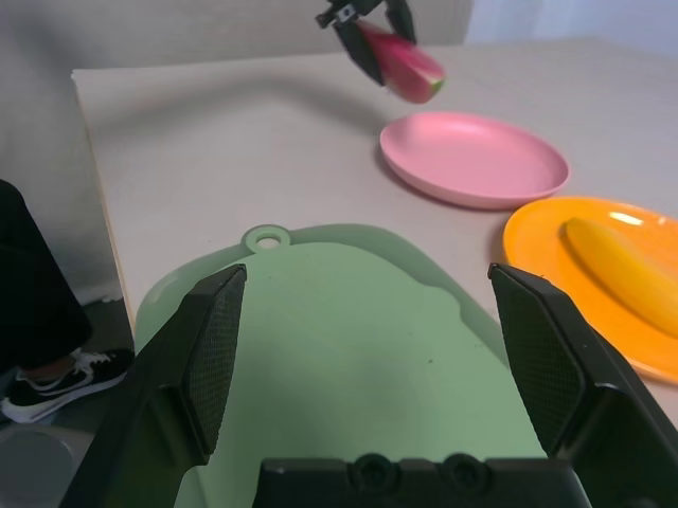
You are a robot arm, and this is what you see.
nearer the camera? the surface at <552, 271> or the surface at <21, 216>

the surface at <552, 271>

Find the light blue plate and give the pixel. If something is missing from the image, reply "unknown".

unknown

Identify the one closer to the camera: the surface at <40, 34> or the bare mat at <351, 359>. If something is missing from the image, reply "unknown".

the bare mat at <351, 359>

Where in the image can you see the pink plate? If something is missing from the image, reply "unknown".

<477, 159>

